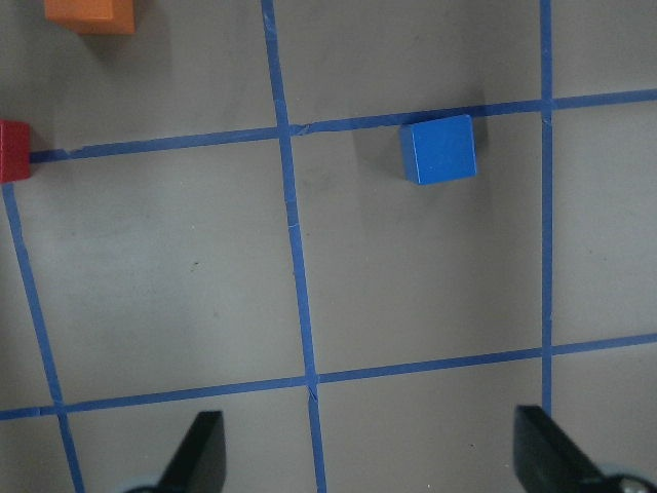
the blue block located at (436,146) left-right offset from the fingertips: 7.1 cm to the right.
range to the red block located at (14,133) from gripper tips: 37.4 cm.
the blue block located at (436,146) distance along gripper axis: 23.4 cm.
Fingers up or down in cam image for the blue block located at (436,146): Up.
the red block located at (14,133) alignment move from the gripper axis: 26.7 cm to the left, 12.6 cm up.
